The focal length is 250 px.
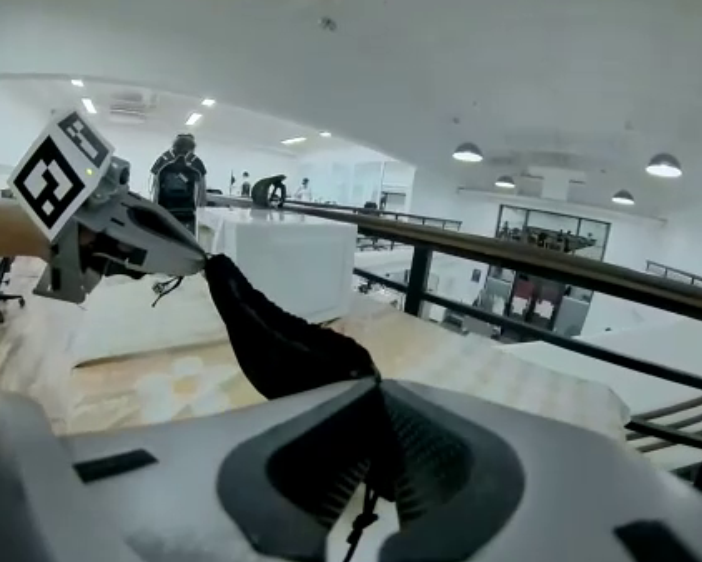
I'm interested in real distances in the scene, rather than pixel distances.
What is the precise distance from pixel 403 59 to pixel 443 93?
942mm

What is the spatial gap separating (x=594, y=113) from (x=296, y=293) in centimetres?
479.3

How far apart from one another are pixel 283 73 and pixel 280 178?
248.5 cm

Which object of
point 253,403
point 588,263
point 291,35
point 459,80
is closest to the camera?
point 253,403

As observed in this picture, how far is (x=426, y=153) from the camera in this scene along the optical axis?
4.545m

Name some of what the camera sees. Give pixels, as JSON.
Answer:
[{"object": "cord", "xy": [365, 519]}, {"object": "bag", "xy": [275, 335]}]

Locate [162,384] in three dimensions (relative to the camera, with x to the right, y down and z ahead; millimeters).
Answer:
(-313, 175, 361)

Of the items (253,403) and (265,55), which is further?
(265,55)

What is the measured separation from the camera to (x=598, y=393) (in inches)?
14.28

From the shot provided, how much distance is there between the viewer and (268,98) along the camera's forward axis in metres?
2.542

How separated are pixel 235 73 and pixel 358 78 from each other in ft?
5.476

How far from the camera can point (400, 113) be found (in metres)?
3.593

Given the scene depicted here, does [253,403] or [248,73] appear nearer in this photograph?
[253,403]

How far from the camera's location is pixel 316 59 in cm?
247.2

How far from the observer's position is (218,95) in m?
2.236

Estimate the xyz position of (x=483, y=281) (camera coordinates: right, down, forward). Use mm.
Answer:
(3620, 75, 6327)

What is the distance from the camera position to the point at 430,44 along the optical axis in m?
2.224

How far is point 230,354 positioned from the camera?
0.472 metres
